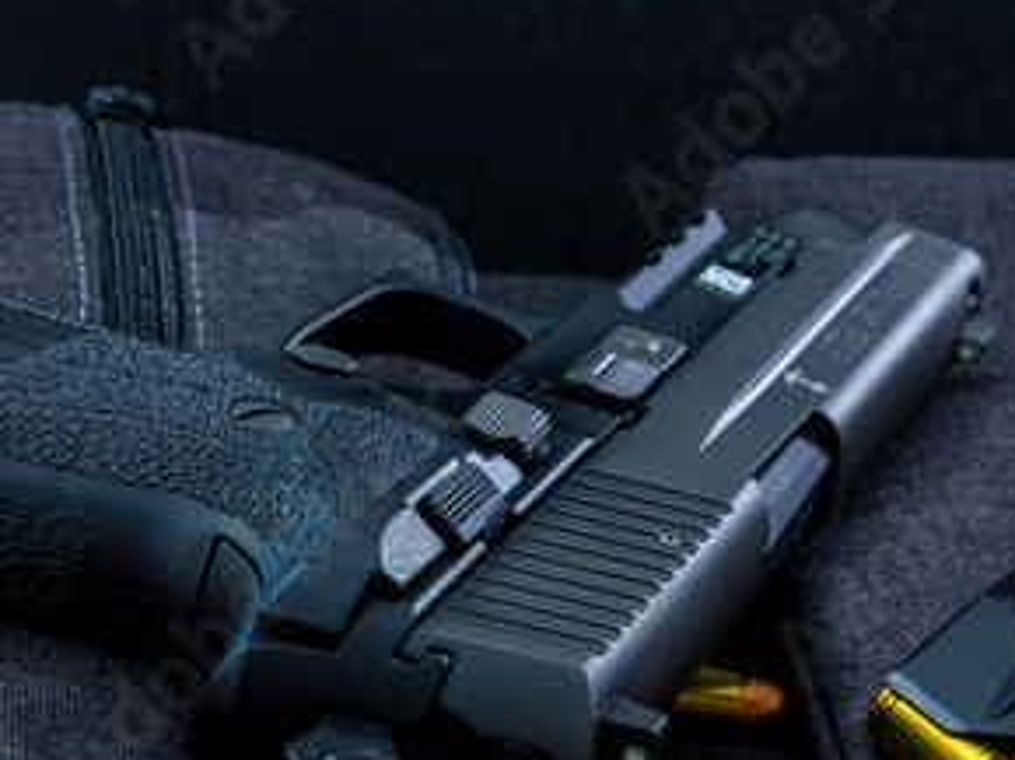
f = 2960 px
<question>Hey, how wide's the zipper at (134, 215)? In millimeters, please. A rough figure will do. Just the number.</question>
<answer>12</answer>
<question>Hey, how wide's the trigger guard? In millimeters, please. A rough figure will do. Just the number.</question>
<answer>12</answer>
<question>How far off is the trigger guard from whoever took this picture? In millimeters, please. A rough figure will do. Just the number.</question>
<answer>474</answer>
